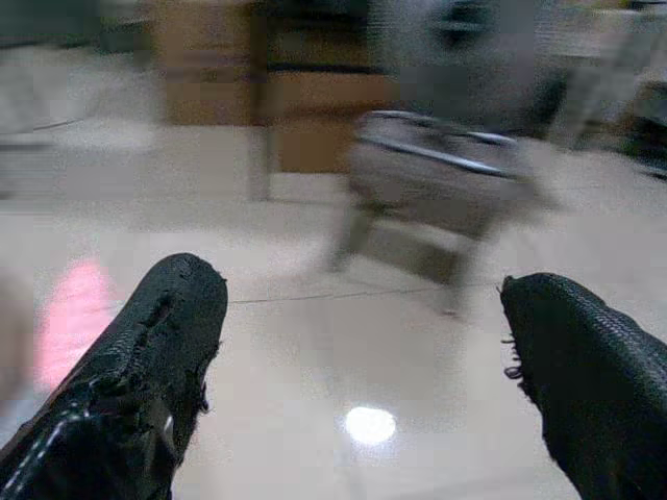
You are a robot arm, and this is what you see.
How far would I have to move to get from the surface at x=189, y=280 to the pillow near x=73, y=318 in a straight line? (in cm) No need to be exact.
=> roughly 67cm
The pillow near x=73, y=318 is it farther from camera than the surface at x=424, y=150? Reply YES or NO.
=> NO
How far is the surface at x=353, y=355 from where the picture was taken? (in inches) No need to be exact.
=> Close to 40in.
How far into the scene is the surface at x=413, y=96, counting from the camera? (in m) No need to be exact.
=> Close to 1.00m.
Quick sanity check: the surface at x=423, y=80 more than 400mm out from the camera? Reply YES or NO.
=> YES
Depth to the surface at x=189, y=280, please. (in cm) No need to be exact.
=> It's 8cm away.
